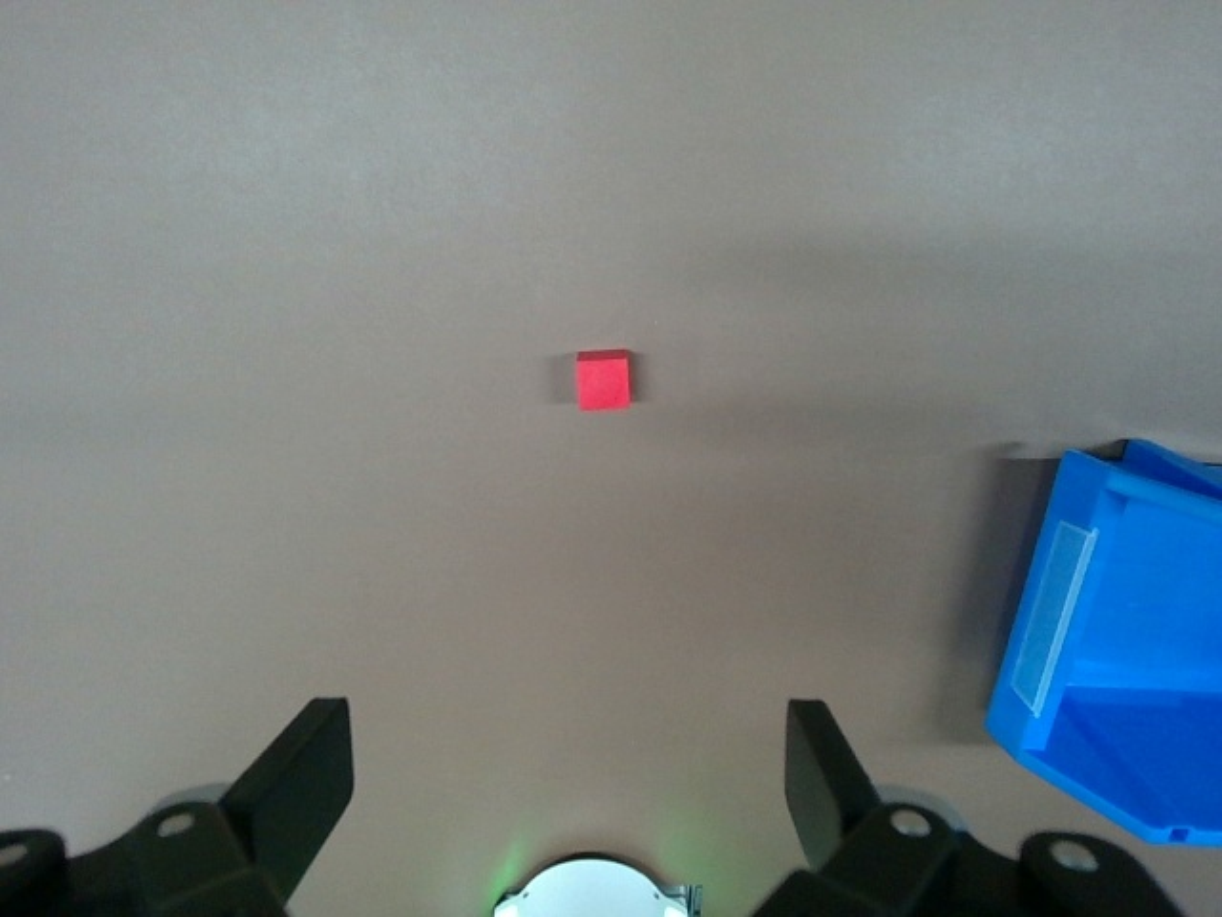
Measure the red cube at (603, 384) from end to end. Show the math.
Real size: about 4.2 cm
Opposite edges: (603, 350), (603, 409)
Size in the image = 409 - 350 = 59 px
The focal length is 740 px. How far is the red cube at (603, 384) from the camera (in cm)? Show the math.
Depth = focal length * real size / size in the image = 740 * 4.2 / 59 = 52.7 cm
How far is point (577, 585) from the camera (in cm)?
59.5
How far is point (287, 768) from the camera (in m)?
0.122
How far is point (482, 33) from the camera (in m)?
0.463
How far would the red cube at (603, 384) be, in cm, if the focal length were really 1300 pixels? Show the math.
Depth = focal length * real size / size in the image = 1300 * 4.2 / 59 = 92.5 cm
